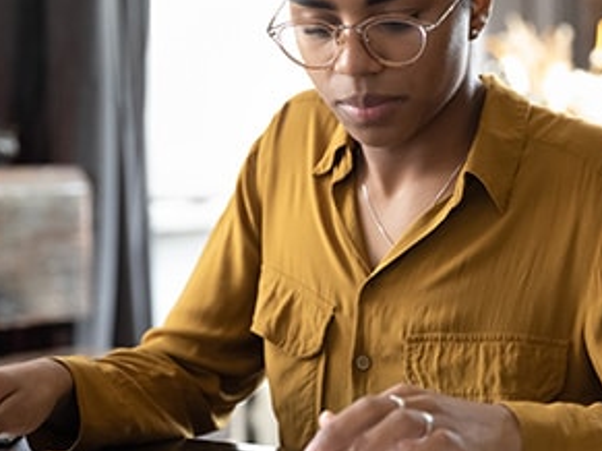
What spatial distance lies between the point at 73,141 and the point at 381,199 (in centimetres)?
197

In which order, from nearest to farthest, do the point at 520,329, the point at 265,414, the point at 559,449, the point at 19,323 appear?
the point at 559,449 < the point at 520,329 < the point at 19,323 < the point at 265,414

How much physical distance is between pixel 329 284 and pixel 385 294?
3.0 inches

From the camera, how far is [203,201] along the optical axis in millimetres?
4330

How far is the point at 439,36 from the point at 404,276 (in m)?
0.24

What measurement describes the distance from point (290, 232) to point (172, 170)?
2.50m

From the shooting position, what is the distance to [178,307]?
184 centimetres

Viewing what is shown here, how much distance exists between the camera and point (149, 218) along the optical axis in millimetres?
3833

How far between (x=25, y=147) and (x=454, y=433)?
8.45 ft

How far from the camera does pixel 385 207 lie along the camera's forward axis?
1.72 meters

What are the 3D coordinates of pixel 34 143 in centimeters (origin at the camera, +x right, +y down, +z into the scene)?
(-56, -17, 369)

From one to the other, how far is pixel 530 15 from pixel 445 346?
143 inches

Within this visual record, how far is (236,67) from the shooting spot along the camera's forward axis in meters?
4.31

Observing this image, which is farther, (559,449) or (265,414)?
(265,414)

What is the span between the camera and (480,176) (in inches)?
64.2

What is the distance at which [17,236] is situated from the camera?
126 inches

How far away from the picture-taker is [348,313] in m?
1.69

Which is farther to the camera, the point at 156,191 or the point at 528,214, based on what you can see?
the point at 156,191

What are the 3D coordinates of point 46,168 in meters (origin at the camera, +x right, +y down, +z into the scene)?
(-0.49, -0.11, 3.39)

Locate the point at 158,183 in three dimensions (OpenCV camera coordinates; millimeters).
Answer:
(-349, -104, 4256)

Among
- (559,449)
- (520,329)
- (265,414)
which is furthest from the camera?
(265,414)

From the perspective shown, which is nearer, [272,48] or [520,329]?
[520,329]

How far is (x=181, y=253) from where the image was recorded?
429 cm
